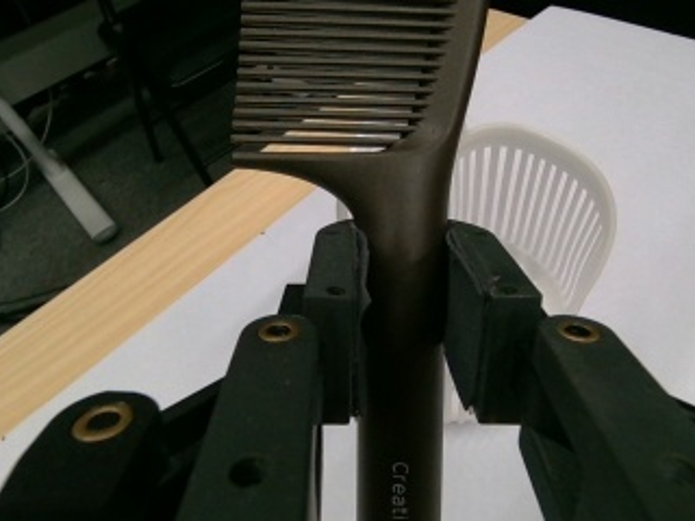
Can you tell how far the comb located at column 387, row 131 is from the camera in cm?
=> about 9.9 centimetres
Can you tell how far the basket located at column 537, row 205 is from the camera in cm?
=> about 25.3 centimetres
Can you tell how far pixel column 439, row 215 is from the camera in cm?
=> about 10.0 centimetres
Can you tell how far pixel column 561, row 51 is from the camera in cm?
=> about 43.0 centimetres
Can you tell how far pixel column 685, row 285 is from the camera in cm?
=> about 27.1 centimetres
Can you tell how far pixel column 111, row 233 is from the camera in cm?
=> about 132.8 centimetres
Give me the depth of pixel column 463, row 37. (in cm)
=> about 9.9 centimetres
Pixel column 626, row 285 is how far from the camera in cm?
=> about 27.8 centimetres
